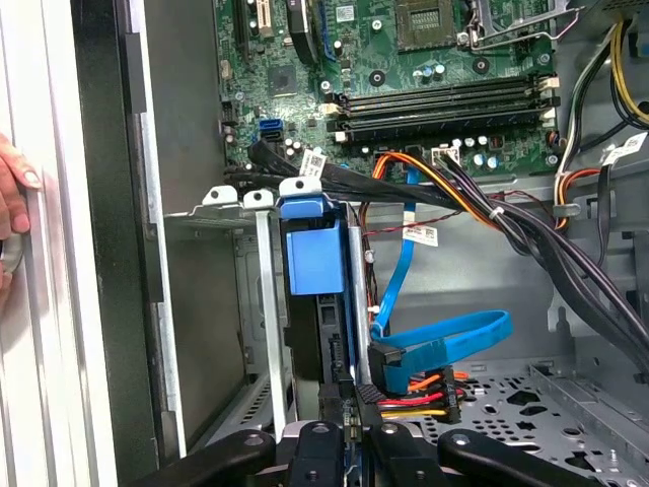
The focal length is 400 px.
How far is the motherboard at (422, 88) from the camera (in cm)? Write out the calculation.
Physical size ≈ 24.1 cm
Edge pixels: (220, 88), (555, 88)
Size in pixels = 555 - 220 = 335 px
Distance from the camera = focal length · physical size / size in pixels = 400 · 24.1 / 335 = 28.8 cm
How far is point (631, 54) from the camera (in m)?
0.288
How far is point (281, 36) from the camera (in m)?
0.305
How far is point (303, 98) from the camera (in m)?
0.305
